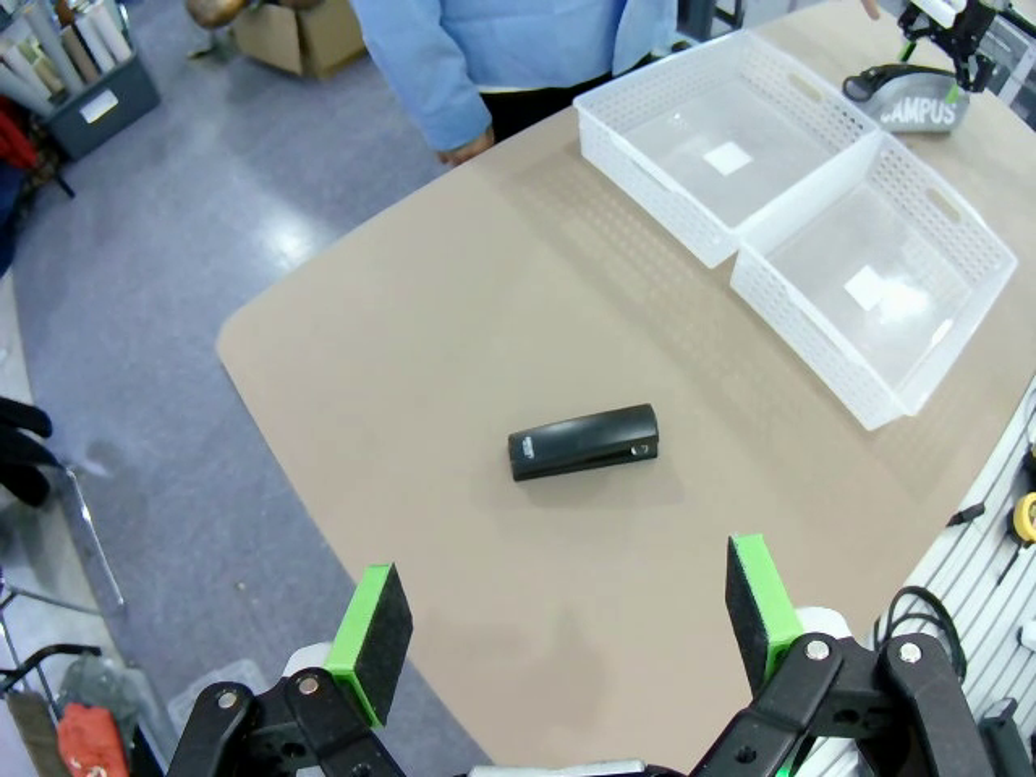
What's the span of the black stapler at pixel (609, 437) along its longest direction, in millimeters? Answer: Roughly 112 millimeters
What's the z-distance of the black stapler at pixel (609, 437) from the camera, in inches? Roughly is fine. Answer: Roughly 17 inches
